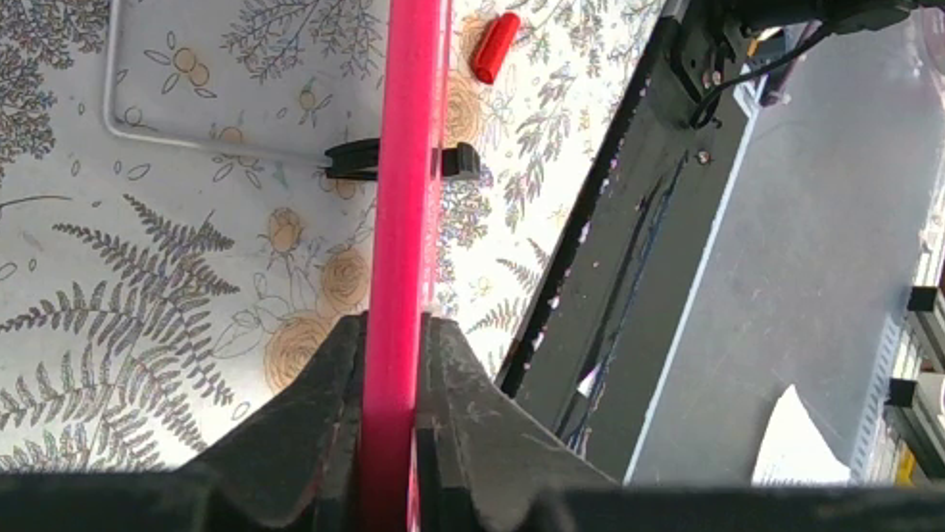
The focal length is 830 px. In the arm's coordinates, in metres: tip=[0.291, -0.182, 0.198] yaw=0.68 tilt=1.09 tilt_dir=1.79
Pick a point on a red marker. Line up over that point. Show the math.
Red marker: at (502, 31)
Where the gripper would land: (61, 302)
Gap right in the image ≈ 0.219 m
Gap up in the image ≈ 0.137 m
Image right, in the arm's axes = (cos(yaw), sin(yaw)) = (cos(0.68), sin(0.68)) = (0.778, 0.629)
Image up, in the arm's axes = (-sin(yaw), cos(yaw)) = (-0.629, 0.778)
Move = gap right · image right + gap up · image up = 0.219 · (0.778, 0.629) + 0.137 · (-0.629, 0.778) = (0.084, 0.244) m
New position = tip + move = (0.291, -0.182) + (0.084, 0.244) = (0.375, 0.062) m
Distance to move = √(0.084² + 0.244²) = 0.258 m
Lined up to begin with (within 0.02 m)? 0.258 ≥ 0.02, so no
